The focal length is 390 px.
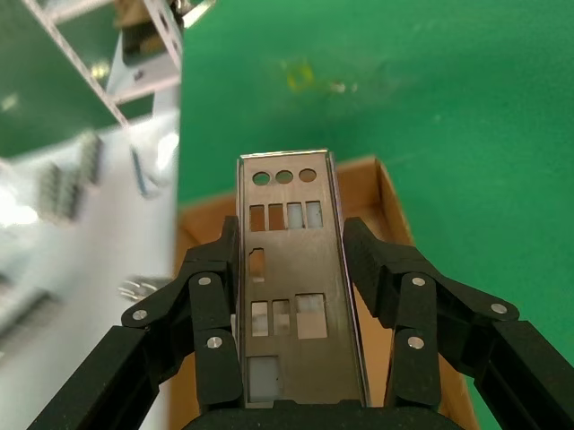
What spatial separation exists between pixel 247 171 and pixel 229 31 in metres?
0.488

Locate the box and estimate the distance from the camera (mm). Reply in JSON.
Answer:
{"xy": [387, 192], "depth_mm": 333}

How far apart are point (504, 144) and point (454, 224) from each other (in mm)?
102

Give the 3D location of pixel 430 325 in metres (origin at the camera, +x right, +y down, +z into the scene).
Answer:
(0.036, 0.028, 0.100)

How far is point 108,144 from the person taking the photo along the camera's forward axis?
0.646 meters

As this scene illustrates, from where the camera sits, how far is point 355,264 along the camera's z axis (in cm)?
15.1

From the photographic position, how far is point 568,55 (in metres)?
0.420

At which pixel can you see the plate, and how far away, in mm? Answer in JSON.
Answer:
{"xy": [290, 268], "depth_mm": 158}

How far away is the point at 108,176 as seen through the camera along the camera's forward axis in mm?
598

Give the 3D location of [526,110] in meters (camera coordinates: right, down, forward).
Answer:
(0.232, -0.101, 0.390)

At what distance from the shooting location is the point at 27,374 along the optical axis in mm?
429

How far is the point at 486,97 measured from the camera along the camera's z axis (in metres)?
0.410

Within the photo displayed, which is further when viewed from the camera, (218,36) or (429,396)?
(218,36)

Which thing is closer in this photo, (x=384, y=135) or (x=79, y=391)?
(x=79, y=391)

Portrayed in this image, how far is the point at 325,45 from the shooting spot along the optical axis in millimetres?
518

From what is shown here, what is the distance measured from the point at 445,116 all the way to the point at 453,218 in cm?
12.4

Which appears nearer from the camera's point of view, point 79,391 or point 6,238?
point 79,391

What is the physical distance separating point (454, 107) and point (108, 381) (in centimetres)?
41.6

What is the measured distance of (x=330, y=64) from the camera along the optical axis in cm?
49.3
